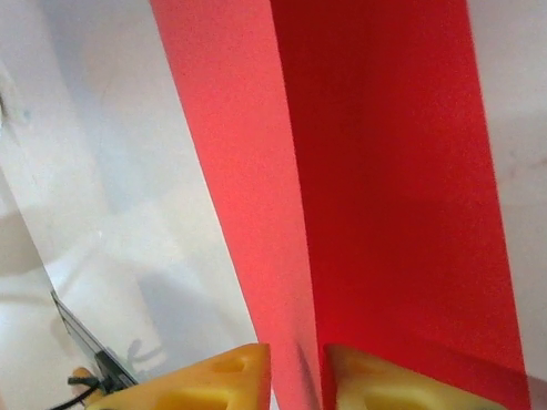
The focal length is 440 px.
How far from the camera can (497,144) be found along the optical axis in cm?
7.1

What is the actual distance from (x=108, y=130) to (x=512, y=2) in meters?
0.19

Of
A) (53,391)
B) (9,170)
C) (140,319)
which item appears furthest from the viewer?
(53,391)

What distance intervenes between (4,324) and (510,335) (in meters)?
0.72

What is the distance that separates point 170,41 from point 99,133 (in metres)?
0.11

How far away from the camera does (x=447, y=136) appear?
0.08 meters

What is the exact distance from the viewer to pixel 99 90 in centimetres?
20.4

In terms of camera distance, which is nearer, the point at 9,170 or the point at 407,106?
the point at 407,106

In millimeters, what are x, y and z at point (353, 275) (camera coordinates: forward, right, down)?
(101, 19, 16)

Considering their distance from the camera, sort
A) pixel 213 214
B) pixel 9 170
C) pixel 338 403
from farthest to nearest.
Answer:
1. pixel 9 170
2. pixel 213 214
3. pixel 338 403

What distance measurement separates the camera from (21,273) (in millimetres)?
644

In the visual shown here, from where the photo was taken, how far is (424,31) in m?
0.07

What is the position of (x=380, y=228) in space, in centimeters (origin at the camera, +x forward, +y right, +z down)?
(9.3, 2.3, 0.5)

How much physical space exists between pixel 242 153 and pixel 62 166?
0.24 m

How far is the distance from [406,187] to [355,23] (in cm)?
3.2

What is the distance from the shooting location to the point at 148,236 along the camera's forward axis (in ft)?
0.74

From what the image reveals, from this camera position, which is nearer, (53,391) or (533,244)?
(533,244)

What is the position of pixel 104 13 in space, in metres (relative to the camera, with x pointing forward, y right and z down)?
(0.170, -0.065, -0.074)

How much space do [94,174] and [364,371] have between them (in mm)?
225

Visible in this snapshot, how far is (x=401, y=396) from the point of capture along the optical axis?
70mm

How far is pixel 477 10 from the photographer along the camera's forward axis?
0.07 m

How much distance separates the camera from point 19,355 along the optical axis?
2.138ft
